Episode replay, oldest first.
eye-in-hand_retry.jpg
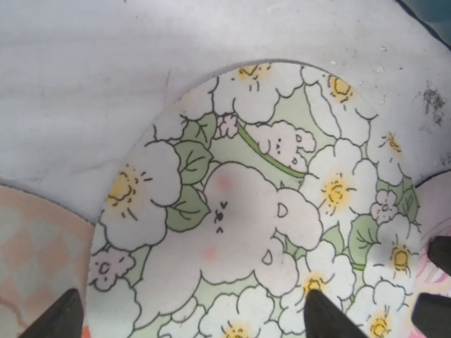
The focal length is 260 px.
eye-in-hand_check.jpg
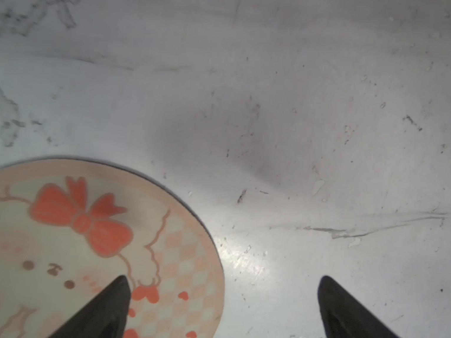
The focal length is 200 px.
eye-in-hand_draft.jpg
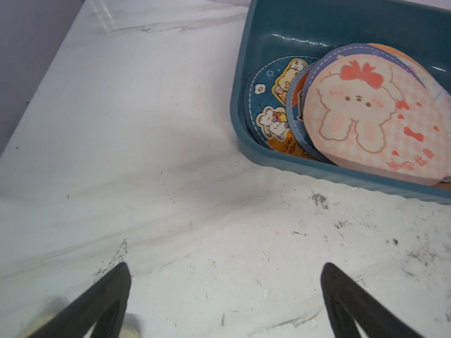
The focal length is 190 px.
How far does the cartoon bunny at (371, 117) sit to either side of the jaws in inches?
right 6.9 inches
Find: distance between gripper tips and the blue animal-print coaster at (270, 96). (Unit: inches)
about 9.4 inches
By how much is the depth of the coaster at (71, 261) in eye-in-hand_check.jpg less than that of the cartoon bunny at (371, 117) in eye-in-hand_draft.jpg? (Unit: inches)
4.4 inches
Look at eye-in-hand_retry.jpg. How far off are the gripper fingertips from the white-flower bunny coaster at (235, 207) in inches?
about 1.6 inches
